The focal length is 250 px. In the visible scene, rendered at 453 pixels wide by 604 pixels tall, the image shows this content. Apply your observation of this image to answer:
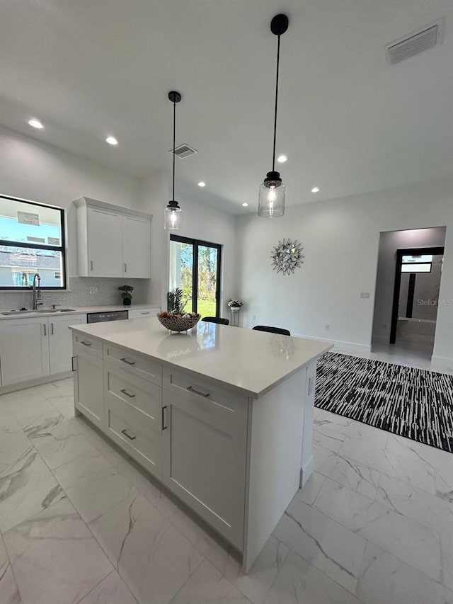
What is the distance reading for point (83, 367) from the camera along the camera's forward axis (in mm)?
2193

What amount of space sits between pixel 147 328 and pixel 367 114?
3109mm

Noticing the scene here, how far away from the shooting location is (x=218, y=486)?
4.04ft

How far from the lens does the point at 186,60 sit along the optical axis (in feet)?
6.66

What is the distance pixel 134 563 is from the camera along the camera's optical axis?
3.88 ft

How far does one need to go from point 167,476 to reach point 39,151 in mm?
4246

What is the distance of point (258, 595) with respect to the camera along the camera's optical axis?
107cm

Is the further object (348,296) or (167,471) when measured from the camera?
(348,296)

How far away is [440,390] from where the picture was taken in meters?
3.18

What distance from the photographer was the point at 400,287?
5.95 meters

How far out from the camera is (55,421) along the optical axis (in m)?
2.32

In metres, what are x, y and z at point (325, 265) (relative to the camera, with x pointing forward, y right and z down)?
(5.38, 2.17, -0.79)

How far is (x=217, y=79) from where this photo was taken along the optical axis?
7.24 ft

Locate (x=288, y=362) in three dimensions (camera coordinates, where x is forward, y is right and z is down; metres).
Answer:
(1.38, 0.35, 0.34)

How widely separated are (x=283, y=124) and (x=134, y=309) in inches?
125

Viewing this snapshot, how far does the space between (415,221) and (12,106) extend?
5.99 m

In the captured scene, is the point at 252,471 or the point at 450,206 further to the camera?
the point at 450,206

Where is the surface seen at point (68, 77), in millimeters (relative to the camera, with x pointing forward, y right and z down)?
(2227, -1429, -2026)

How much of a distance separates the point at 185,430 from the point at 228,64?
278 cm

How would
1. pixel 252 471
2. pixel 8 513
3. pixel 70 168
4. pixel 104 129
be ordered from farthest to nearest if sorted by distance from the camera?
pixel 70 168
pixel 104 129
pixel 8 513
pixel 252 471

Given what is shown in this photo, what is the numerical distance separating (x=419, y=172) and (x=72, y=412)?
5.76 meters

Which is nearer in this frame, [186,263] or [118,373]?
[118,373]

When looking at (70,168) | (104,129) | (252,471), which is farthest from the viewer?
(70,168)
